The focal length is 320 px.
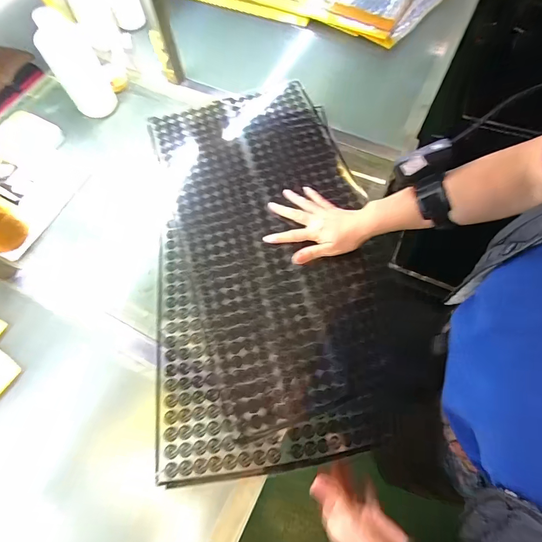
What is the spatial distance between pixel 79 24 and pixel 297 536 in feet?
5.482

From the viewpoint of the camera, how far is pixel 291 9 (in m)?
0.808

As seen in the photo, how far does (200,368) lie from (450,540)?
1124mm

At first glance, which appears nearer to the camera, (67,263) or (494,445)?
(494,445)

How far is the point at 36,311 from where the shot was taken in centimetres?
49.9

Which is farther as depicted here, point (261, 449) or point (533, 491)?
point (261, 449)

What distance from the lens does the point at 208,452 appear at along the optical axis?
408 millimetres

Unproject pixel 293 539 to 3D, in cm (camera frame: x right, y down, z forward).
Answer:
(8.2, 97.5, 116.7)

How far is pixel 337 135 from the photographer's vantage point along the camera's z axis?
62.6 cm

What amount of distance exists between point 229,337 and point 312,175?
0.328 m

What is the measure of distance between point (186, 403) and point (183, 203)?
0.332 m

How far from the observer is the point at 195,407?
429 millimetres

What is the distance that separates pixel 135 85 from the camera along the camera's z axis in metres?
0.713

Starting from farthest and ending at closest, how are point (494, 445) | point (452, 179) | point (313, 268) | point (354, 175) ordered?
point (354, 175)
point (313, 268)
point (452, 179)
point (494, 445)

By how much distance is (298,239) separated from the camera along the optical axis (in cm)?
51.9

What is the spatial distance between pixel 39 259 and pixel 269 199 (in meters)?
0.401

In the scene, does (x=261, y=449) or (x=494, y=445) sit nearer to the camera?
(x=494, y=445)

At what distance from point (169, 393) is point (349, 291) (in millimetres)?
298

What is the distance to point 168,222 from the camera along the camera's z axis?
0.555 metres

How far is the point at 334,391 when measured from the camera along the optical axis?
0.445m

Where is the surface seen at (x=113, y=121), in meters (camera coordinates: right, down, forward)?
(-0.337, -0.319, 0.686)

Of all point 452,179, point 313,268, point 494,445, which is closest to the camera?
point 494,445

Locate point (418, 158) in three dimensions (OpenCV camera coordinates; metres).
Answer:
(0.185, -0.141, 0.402)
